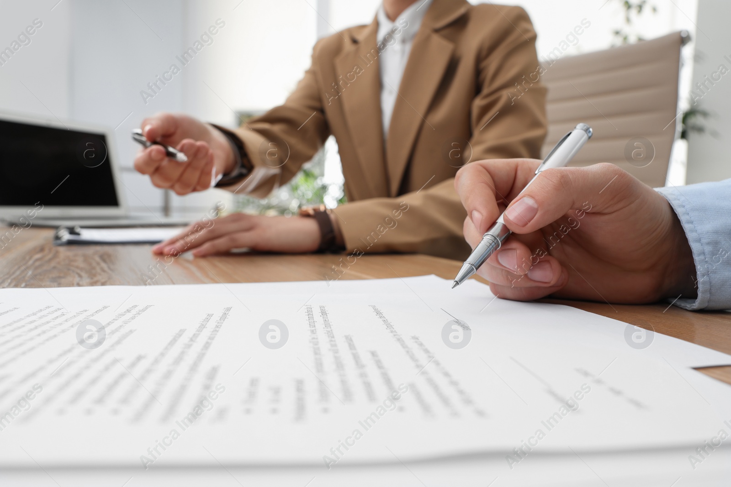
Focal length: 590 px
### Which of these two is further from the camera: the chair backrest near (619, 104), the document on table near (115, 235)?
The chair backrest is more distant.

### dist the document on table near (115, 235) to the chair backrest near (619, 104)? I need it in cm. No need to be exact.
I get 112cm.

